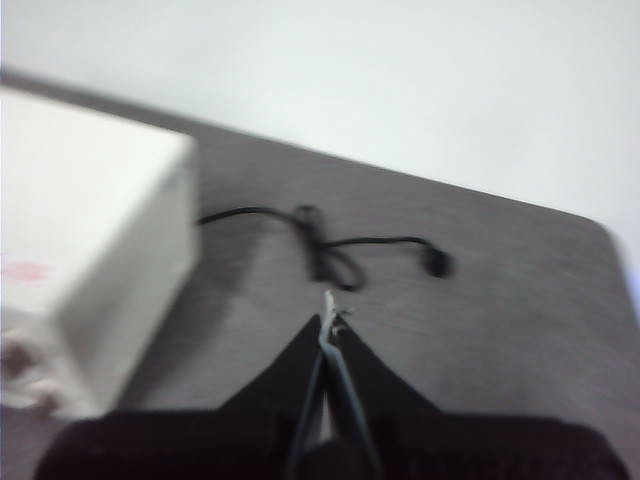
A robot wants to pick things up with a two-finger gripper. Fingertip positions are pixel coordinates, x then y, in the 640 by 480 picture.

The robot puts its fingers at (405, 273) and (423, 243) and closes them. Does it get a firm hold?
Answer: No

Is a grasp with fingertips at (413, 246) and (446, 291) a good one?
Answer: Yes

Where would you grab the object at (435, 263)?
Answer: [[410, 246], [461, 286]]

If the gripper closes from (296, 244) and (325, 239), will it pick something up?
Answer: Yes

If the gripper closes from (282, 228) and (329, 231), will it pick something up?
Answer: Yes

